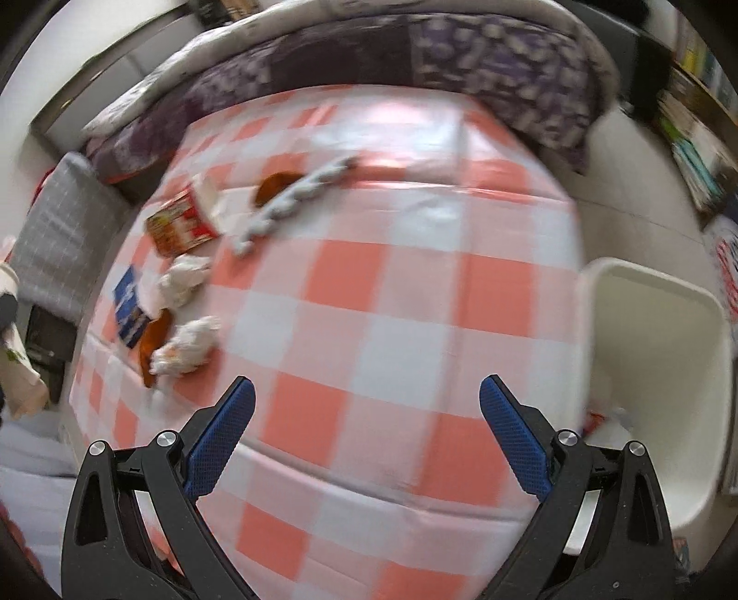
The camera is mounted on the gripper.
Depth-wise, which is further back, pixel 239,288 or pixel 348,525?
pixel 239,288
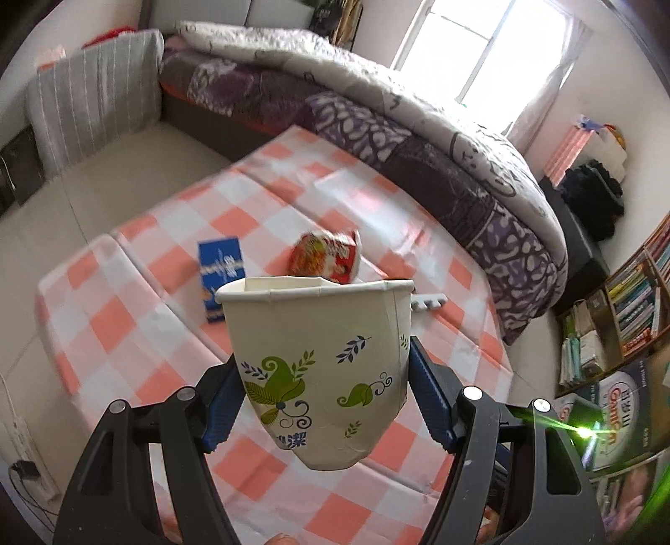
Depth-wise, which is further back, pixel 277,472 or pixel 298,224?
pixel 298,224
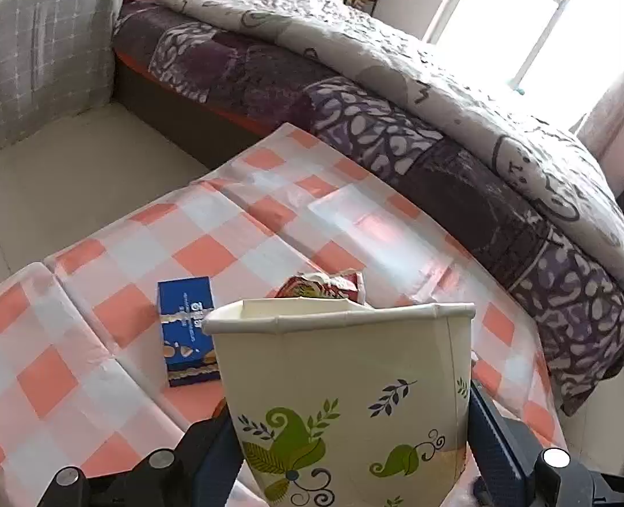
Depth-wise, which is further back, pixel 579,229 or pixel 434,335?
pixel 579,229
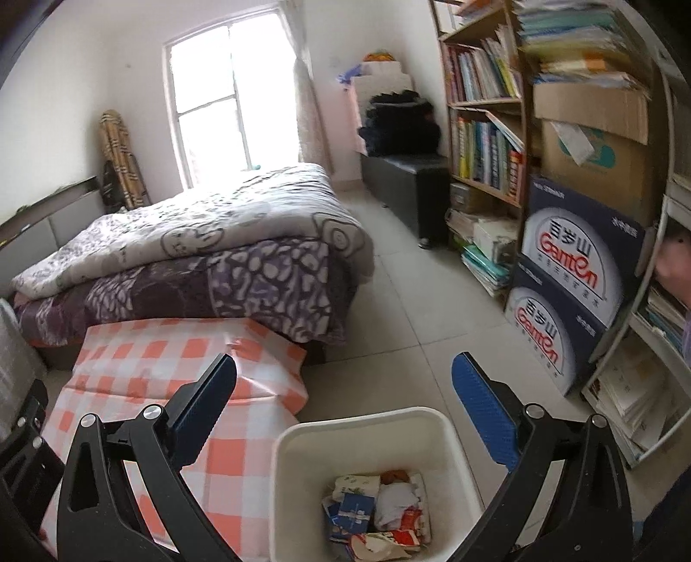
Depth-wise, which is further back, pixel 286,322 or pixel 394,64?
pixel 394,64
